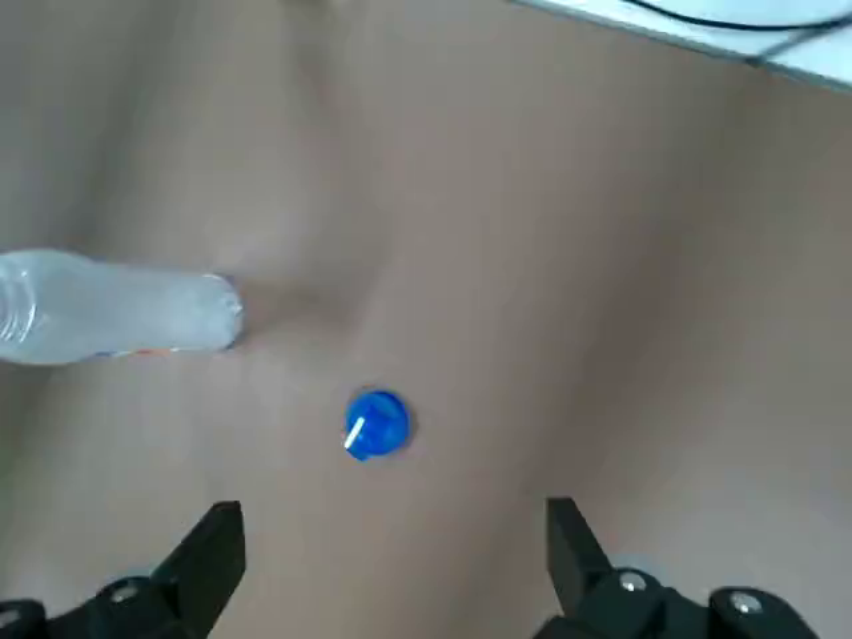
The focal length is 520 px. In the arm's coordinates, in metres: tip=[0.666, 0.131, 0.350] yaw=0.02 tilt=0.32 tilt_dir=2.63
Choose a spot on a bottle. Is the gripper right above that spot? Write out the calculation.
Bottle: at (69, 306)
Spot straight below the gripper: (519, 393)
Offset right in the image: about -0.297 m
Offset up in the image: about 0.077 m
Image right, in the arm's axes = (cos(yaw), sin(yaw)) = (cos(0.02), sin(0.02)) = (1.000, 0.020)
Image up, in the arm's axes = (-sin(yaw), cos(yaw)) = (-0.020, 1.000)
Move = offset right * image right + offset up * image up = -0.297 * (1.000, 0.020) + 0.077 * (-0.020, 1.000) = (-0.299, 0.071) m
New position = tip + move = (0.666, 0.131) + (-0.299, 0.071) = (0.367, 0.202) m
Length of the move = sqrt((-0.299)^2 + 0.071^2) = 0.307 m
Lined up (within 0.02 m)? 0.307 >= 0.02, so no
